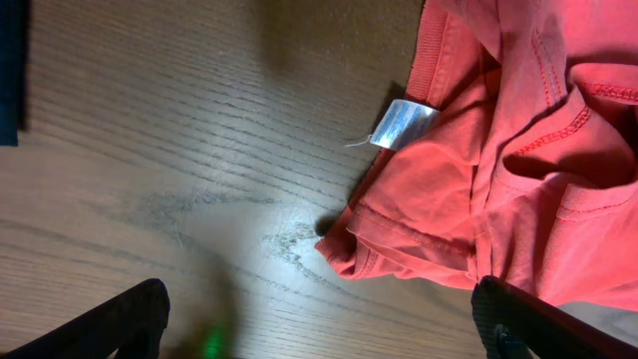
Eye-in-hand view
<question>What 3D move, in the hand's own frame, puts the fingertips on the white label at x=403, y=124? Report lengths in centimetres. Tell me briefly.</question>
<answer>Looks like 5.0 centimetres right, 1.6 centimetres up and 12.2 centimetres forward.</answer>
